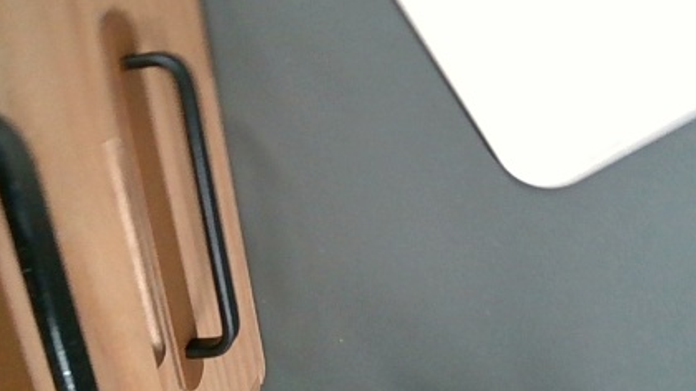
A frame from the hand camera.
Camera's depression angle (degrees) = 70
